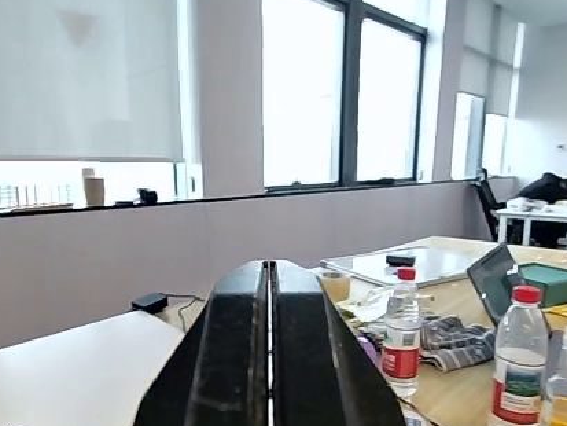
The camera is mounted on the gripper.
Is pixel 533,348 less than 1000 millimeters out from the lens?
yes
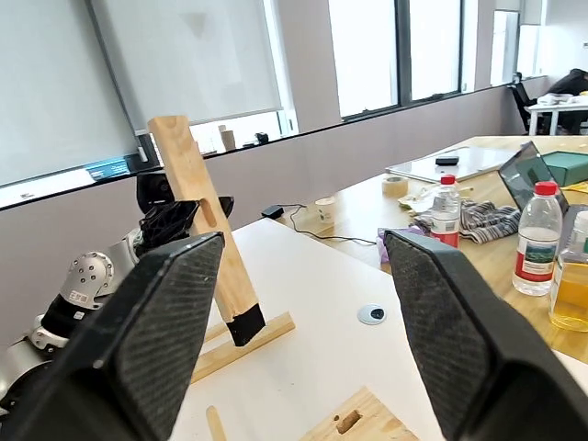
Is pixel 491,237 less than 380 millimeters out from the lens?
no
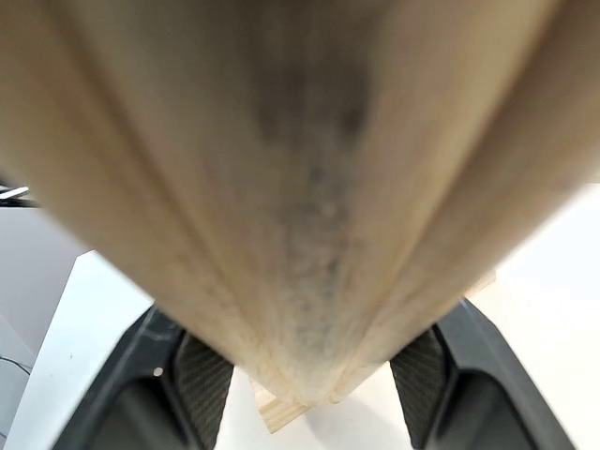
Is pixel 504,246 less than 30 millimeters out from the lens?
no
